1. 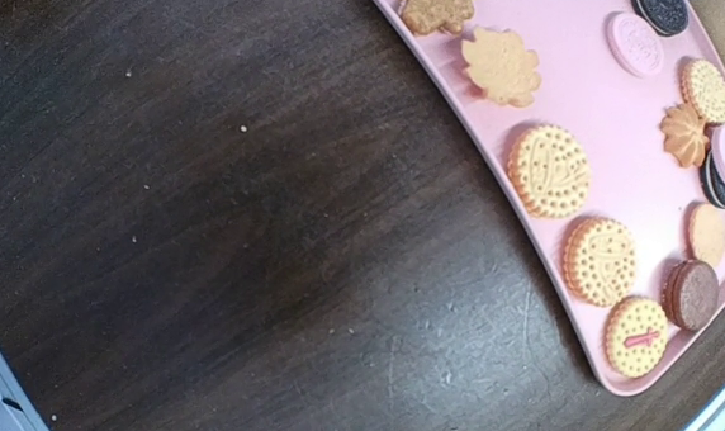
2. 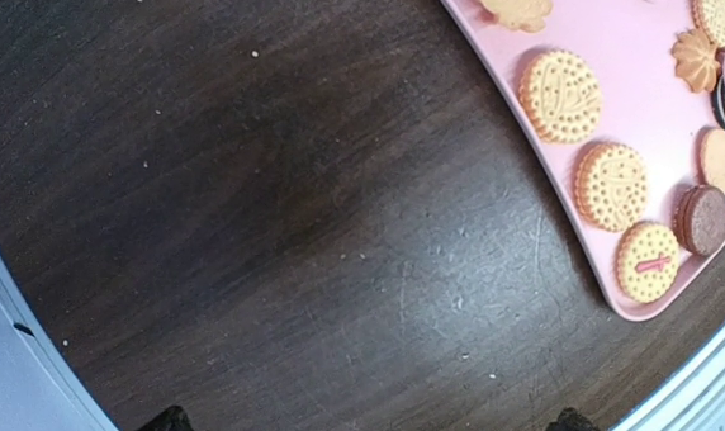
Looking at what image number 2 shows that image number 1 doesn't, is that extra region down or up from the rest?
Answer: down
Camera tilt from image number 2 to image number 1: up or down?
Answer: up
